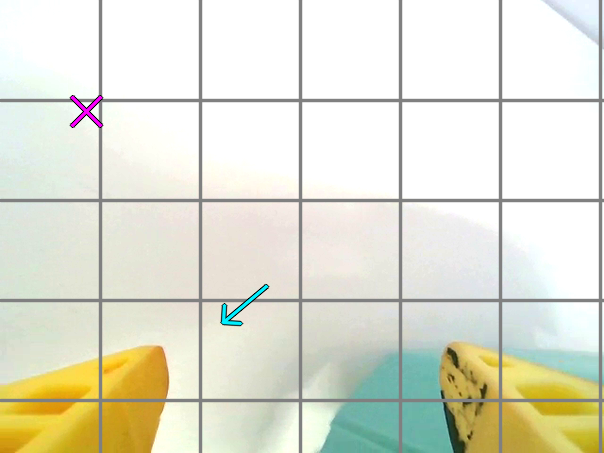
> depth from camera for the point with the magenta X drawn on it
about 0.140 m
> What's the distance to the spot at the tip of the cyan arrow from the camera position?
about 0.152 m
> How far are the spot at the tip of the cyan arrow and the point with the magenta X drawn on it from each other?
about 0.098 m
